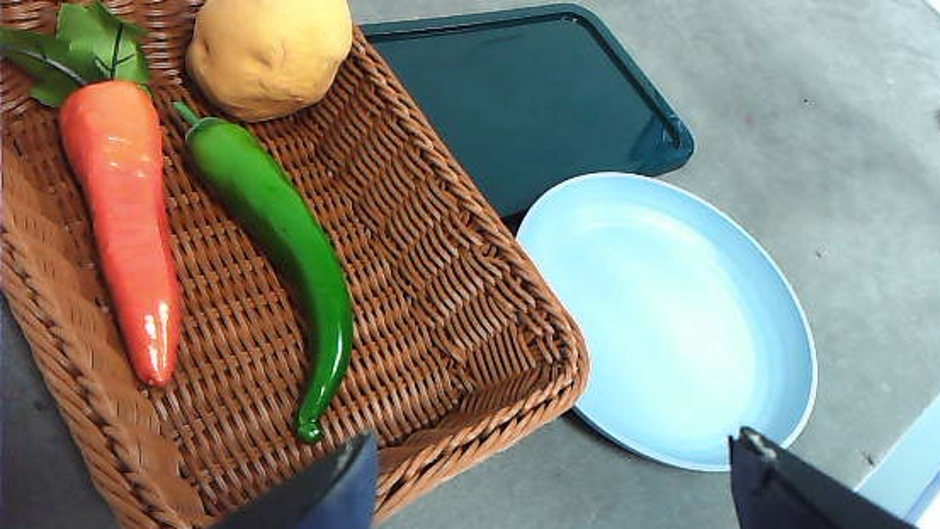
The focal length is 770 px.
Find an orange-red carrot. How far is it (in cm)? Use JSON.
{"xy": [123, 223], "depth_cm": 32.3}
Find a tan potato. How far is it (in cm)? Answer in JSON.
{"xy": [269, 38], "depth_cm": 35.9}
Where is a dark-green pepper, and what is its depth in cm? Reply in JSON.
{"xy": [279, 254], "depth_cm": 35.3}
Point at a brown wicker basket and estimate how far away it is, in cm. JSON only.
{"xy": [459, 337], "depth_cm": 38.2}
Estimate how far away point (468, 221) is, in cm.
37.4
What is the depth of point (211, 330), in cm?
34.5
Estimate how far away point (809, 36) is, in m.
0.752
